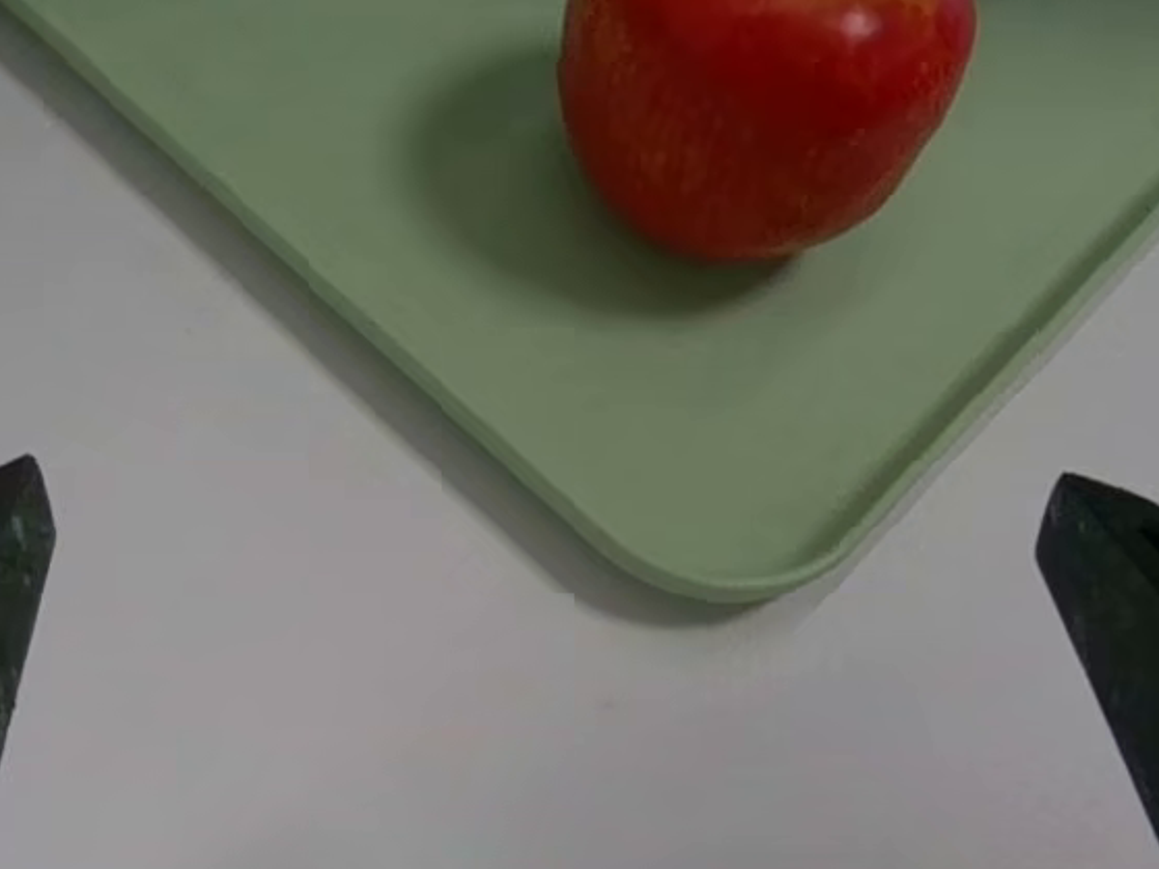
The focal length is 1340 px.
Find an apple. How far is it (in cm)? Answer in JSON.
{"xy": [768, 21], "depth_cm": 23.3}
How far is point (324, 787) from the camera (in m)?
0.24
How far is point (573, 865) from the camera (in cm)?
23.6
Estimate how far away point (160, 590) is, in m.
0.25
